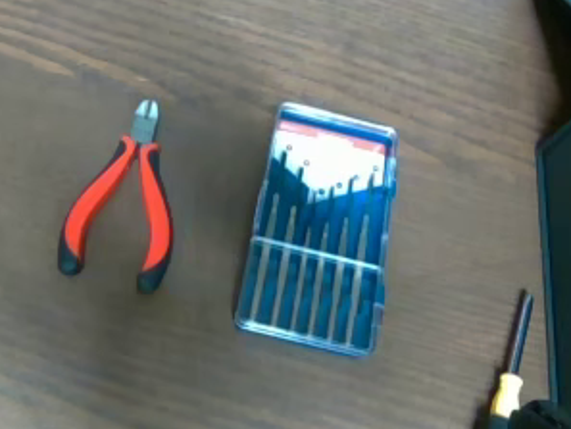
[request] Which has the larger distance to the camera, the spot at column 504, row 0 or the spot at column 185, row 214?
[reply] The spot at column 504, row 0
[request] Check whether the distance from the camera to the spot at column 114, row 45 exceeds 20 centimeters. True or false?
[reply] True
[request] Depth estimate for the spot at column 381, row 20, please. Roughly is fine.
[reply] 42 centimeters
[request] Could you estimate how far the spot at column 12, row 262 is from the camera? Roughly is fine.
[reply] 30 centimeters
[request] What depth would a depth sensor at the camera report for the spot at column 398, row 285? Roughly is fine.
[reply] 34 centimeters
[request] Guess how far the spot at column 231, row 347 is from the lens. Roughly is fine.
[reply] 31 centimeters
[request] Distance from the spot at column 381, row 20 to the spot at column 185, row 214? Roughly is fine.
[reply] 19 centimeters
